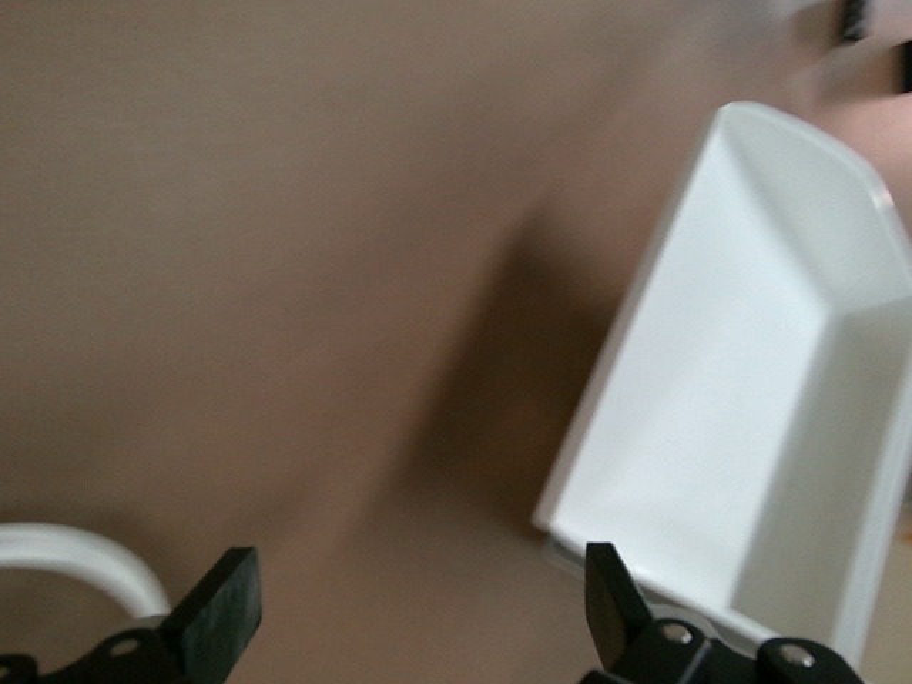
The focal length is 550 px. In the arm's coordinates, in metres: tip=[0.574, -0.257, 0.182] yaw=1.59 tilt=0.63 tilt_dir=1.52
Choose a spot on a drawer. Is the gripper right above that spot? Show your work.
Drawer: at (741, 429)
Where the gripper would land: (246, 426)
Offset right in the picture: about 0.283 m
Offset up in the picture: about -0.023 m
Picture right, in the arm's axes = (cos(yaw), sin(yaw)) = (cos(1.59), sin(1.59)) = (-0.019, 1.000)
Picture up, in the arm's axes = (-sin(yaw), cos(yaw)) = (-1.000, -0.019)
Move = offset right * picture right + offset up * picture up = 0.283 * (-0.019, 1.000) + (-0.023) * (-1.000, -0.019) = (0.018, 0.283) m
New position = tip + move = (0.574, -0.257) + (0.018, 0.283) = (0.592, 0.026) m
Distance to move = sqrt(0.018^2 + 0.283^2) = 0.284 m
Lined up (within 0.02 m)? 0.284 >= 0.02, so no
